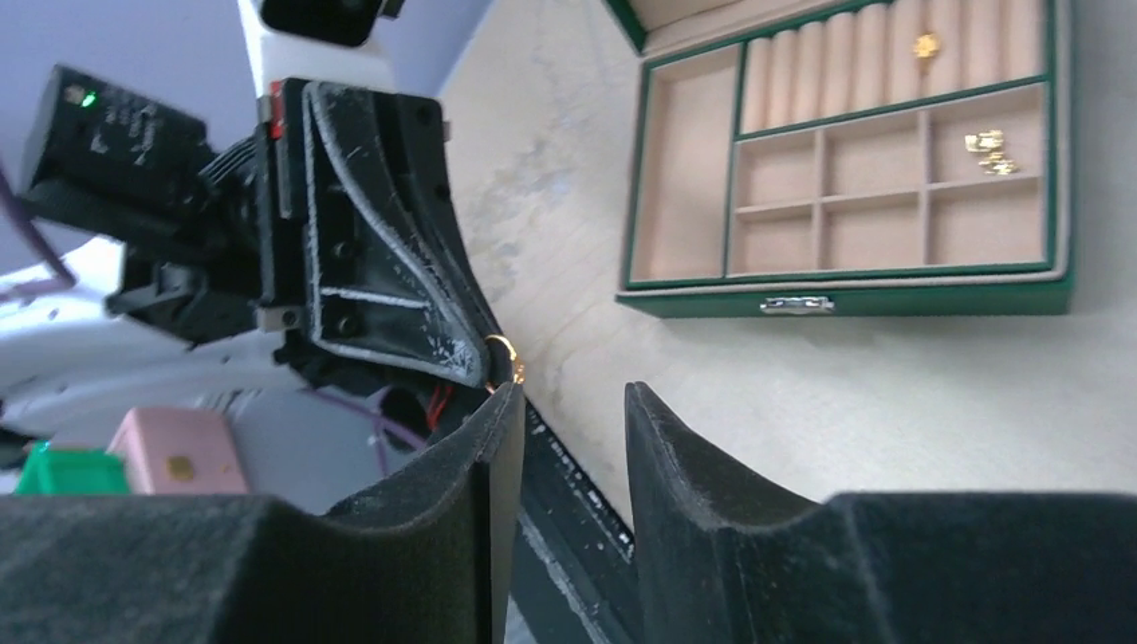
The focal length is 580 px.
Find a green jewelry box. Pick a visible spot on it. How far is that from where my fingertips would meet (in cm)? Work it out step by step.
Where the fingertips would meet: at (573, 391), depth ~ 15.0 cm
Green jewelry box: at (850, 161), depth ~ 31.1 cm
Ahead = object depth - fingertip depth = 31.1 - 15.0 = 16.1 cm
Right of the fingertips ~ 14.7 cm
Down from the fingertips ~ -10.6 cm
Distance = sqrt(ahead**2 + right**2 + down**2) = sqrt(16.1**2 + 14.7**2 + (-10.6)**2) = 24.2 cm
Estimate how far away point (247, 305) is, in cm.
31.5
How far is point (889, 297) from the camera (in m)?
0.288
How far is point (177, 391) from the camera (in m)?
0.421
